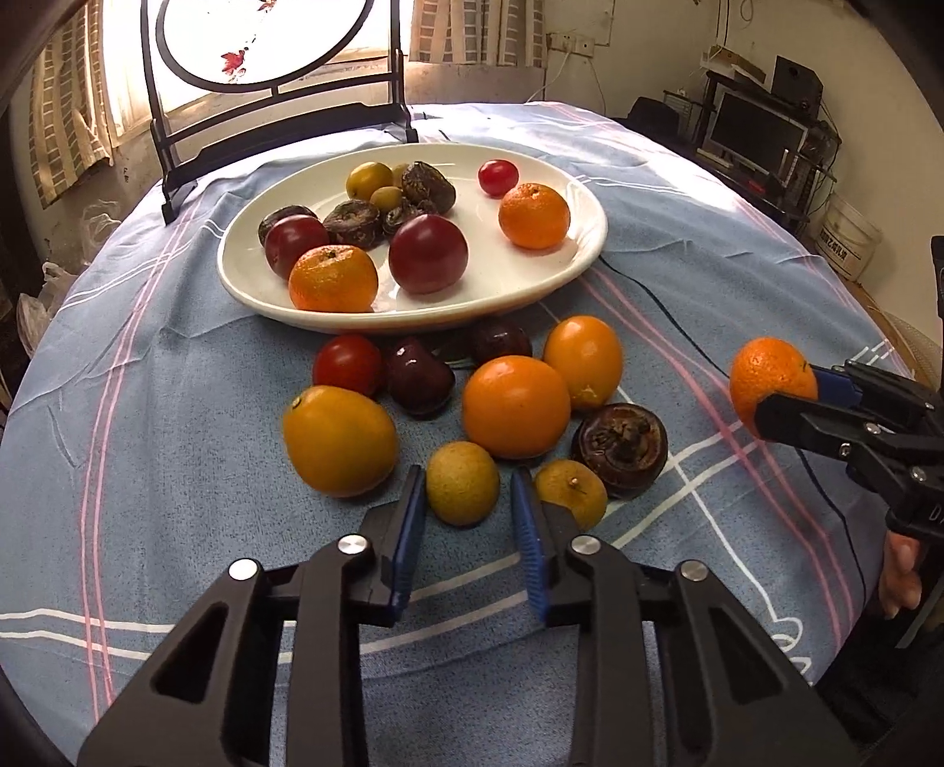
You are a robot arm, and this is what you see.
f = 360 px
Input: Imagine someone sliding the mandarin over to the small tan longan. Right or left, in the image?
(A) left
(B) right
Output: (A)
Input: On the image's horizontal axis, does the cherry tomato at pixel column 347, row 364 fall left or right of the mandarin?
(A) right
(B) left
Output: (B)
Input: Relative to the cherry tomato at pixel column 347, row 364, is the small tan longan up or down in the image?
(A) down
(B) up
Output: (A)
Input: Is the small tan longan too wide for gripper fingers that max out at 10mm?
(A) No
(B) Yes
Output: (B)
